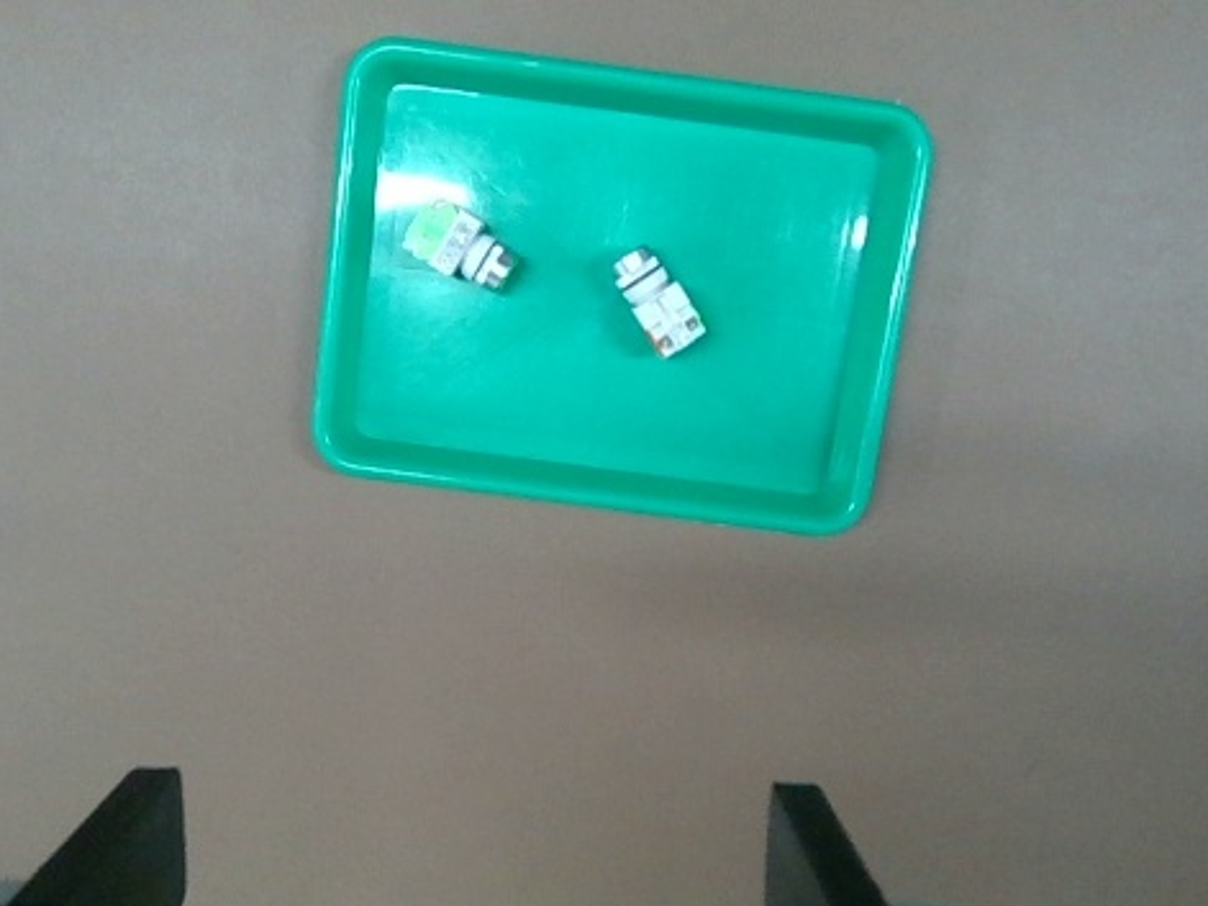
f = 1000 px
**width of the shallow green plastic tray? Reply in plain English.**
Side to side, the width of the shallow green plastic tray is about 0.335m.

